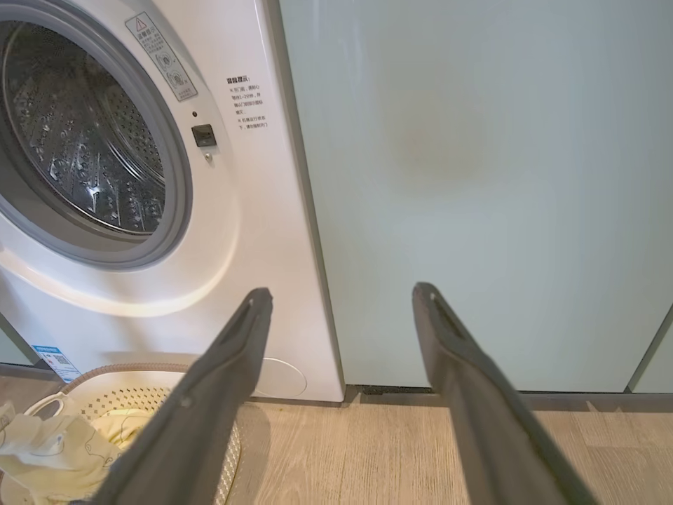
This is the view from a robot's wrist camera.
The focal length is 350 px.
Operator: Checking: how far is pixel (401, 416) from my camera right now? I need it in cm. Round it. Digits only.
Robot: 58
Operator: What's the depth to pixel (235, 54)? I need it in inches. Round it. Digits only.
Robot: 12
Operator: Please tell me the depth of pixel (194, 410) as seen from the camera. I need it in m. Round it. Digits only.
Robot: 0.07
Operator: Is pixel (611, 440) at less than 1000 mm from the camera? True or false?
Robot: True
